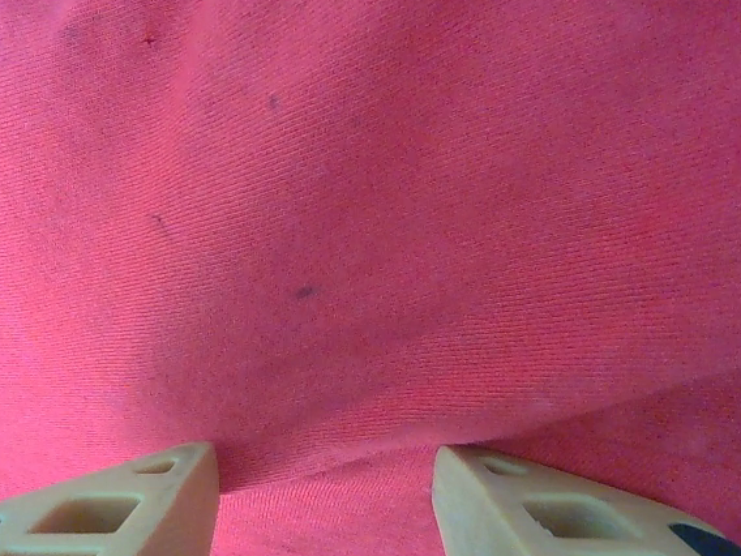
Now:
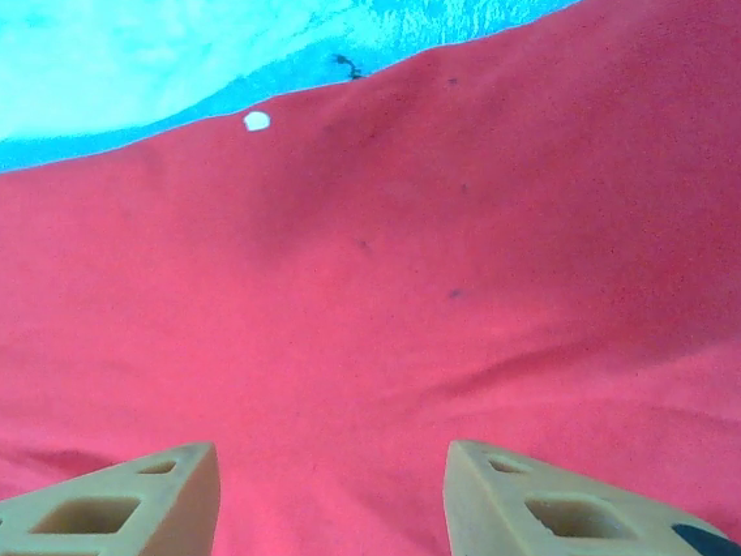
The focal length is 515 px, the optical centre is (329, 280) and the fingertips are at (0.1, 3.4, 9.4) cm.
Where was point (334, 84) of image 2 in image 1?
out of view
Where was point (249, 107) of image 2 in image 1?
out of view
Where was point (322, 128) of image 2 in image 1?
[60, 33]
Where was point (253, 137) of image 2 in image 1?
out of view
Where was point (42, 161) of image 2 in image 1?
out of view
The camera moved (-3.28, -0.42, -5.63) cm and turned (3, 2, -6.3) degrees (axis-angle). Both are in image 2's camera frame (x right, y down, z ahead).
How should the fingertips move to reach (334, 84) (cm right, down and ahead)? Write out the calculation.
Same point in image 1: out of view, so can't triangulate
Depth by eye ≈ 13.2 cm
Right of the camera = (x - centre x) · depth / focal length = (334 - 329) · 13.2 / 515 = 0.1 cm
Down from the camera = (y - centre y) · depth / focal length = (84 - 280) · 13.2 / 515 = -5.0 cm
Offset = (right, down, depth) - fingertips = (0.1, -5.0, 13.2) - (0.1, 3.4, 9.4) = (0.0, -8.4, 3.8) cm
If I closed now, would that point be between the fingertips? no
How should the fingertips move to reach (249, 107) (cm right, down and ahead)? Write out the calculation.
Same point in image 1: out of view, so can't triangulate
Depth by eye ≈ 14.2 cm
Right of the camera = (x - centre x) · depth / focal length = (249 - 329) · 14.2 / 515 = -2.2 cm
Down from the camera = (y - centre y) · depth / focal length = (107 - 280) · 14.2 / 515 = -4.8 cm
Offset = (right, down, depth) - fingertips = (-2.2, -4.8, 14.2) - (0.1, 3.4, 9.4) = (-2.3, -8.2, 4.8) cm
If I closed now, would that point be between the fingertips? no
